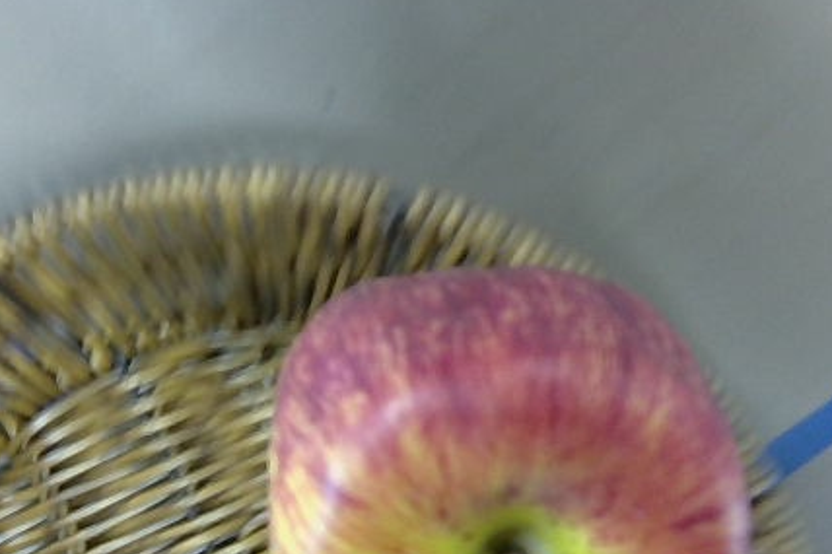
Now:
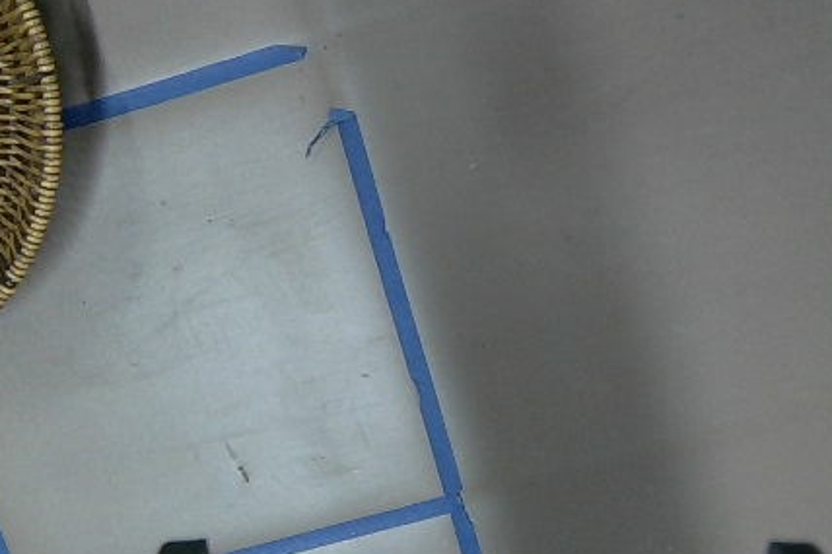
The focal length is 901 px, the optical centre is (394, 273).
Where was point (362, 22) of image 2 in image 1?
out of view
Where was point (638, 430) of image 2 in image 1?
out of view
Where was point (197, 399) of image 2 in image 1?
out of view
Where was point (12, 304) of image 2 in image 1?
out of view
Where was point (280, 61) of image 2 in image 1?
out of view
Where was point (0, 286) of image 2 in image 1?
out of view
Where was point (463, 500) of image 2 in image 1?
out of view
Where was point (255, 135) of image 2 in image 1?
out of view
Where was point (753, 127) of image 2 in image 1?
out of view
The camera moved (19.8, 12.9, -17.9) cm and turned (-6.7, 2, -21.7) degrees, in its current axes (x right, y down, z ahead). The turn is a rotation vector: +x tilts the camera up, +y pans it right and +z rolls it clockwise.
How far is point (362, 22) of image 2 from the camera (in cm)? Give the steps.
In image 1: out of view, so can't triangulate
Estimated depth ≈ 40.5 cm
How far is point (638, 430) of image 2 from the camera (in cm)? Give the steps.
In image 1: out of view, so can't triangulate
Estimated depth ≈ 44.2 cm
